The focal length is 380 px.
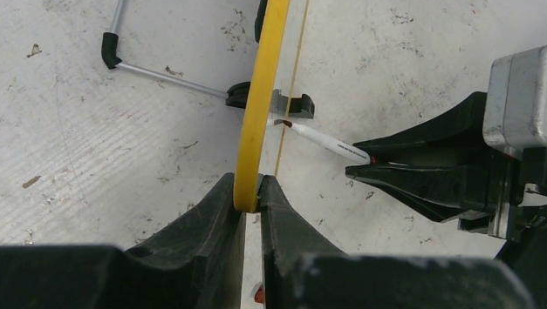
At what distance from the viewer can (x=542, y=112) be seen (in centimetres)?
14.4

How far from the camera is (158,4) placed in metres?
0.292

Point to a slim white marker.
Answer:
(329, 144)

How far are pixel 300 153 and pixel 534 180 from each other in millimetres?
198

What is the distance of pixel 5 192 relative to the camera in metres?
0.248

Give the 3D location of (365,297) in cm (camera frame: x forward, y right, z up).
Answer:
(3.2, 0.8, -1.2)

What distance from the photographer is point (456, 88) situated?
40.9 centimetres

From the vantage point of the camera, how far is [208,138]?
303mm

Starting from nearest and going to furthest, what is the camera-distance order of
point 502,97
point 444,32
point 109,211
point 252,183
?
1. point 252,183
2. point 502,97
3. point 109,211
4. point 444,32

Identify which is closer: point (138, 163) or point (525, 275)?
point (138, 163)

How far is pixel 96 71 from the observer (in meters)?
0.273

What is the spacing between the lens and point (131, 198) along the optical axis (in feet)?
0.913

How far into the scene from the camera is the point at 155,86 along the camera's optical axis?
0.289 metres

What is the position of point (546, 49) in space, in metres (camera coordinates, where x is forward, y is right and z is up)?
(0.148, 0.107, 0.041)

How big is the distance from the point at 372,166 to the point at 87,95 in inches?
8.49

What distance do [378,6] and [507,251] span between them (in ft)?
0.994

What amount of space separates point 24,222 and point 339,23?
1.009 feet

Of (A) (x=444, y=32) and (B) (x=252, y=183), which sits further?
(A) (x=444, y=32)
